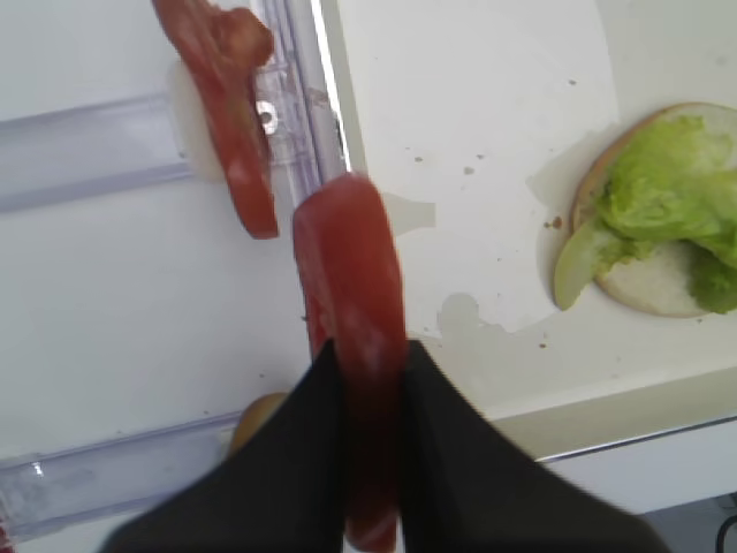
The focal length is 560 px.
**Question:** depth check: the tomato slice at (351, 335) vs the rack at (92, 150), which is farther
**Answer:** Of the tomato slice at (351, 335) and the rack at (92, 150), the one farther from the camera is the rack.

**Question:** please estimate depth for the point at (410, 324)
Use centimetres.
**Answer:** The z-distance from the camera to the point at (410, 324) is 25.0 centimetres.

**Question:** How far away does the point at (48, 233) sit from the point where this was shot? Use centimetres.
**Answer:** Along the camera's viewing axis, the point at (48, 233) is 22.9 centimetres out.

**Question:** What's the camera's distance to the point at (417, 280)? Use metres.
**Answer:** From where the picture was taken, the point at (417, 280) is about 0.246 metres away.

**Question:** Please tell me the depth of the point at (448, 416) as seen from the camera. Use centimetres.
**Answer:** Relative to the camera, the point at (448, 416) sits at a depth of 8.5 centimetres.

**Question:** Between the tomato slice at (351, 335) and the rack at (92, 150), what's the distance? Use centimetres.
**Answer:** The rack at (92, 150) lies at a distance from the tomato slice at (351, 335) of about 17.0 centimetres.

